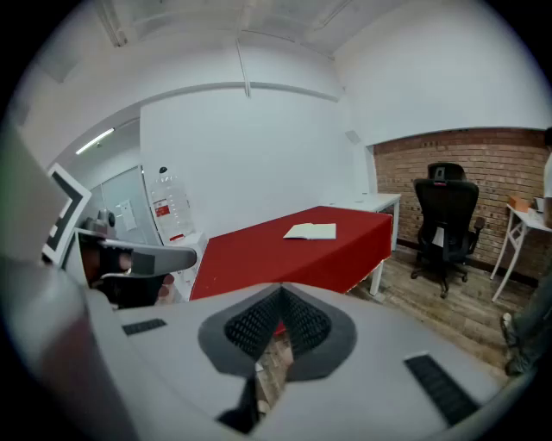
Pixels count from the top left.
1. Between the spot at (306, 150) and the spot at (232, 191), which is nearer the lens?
The spot at (232, 191)
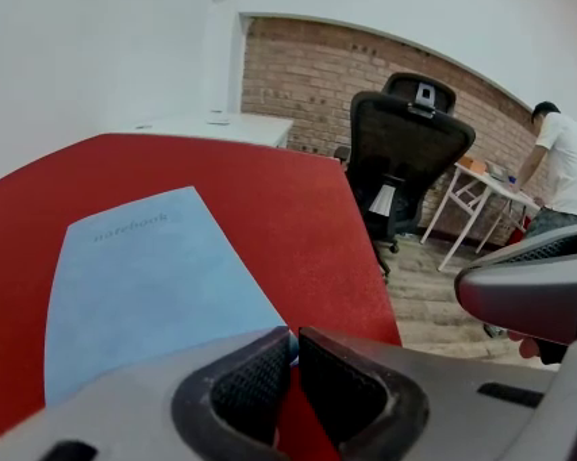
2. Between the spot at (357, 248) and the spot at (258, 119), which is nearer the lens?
The spot at (357, 248)
